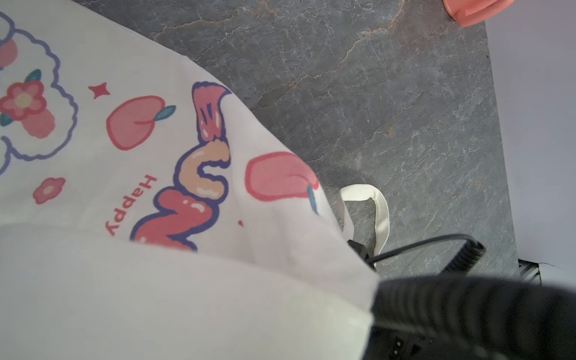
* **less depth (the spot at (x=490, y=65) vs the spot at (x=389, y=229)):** the spot at (x=389, y=229)
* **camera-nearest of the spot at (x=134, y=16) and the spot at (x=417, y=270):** the spot at (x=134, y=16)
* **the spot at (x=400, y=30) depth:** 0.43 m
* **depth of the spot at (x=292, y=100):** 0.35 m
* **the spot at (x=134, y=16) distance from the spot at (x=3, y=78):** 0.13 m
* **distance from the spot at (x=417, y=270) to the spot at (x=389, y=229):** 0.10 m
